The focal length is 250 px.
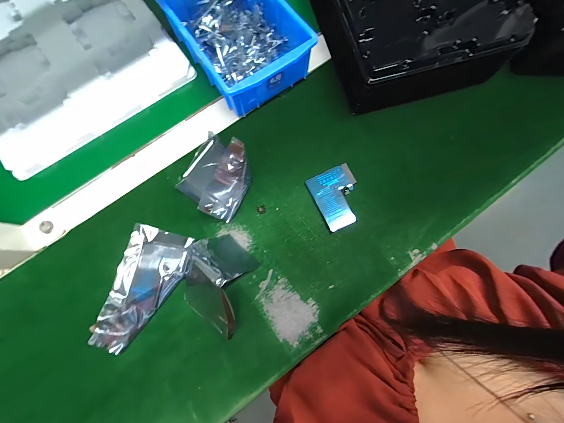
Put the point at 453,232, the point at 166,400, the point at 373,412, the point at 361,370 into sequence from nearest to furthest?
the point at 373,412, the point at 361,370, the point at 166,400, the point at 453,232

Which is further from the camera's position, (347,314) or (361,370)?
(347,314)

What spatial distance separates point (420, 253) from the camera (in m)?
0.313

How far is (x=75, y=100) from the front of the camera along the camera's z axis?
35.8cm

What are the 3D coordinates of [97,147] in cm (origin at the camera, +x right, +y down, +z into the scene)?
(-28.5, -9.9, 38.9)

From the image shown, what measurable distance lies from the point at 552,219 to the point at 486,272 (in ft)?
1.264

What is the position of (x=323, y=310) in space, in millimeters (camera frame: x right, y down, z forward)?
(50, 118, 301)

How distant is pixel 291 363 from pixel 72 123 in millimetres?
432

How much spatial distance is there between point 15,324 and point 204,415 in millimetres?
251

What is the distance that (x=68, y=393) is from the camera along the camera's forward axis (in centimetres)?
28.7

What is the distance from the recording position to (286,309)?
30.1cm

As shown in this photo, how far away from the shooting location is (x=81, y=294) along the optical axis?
0.313 m

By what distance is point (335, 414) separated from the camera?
9.02 inches

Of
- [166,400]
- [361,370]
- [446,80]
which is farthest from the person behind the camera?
[446,80]

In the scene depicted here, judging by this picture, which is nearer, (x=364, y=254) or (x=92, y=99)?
(x=364, y=254)

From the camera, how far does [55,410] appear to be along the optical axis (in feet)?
0.929

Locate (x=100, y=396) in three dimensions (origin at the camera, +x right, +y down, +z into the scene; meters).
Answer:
(-0.208, 0.212, 0.288)

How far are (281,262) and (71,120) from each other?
35.5 cm

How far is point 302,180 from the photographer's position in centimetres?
33.2

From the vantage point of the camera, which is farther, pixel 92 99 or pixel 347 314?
pixel 92 99

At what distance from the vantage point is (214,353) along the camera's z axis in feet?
0.948

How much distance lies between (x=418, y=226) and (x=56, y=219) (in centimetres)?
46.6

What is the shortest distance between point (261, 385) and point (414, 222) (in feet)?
0.884
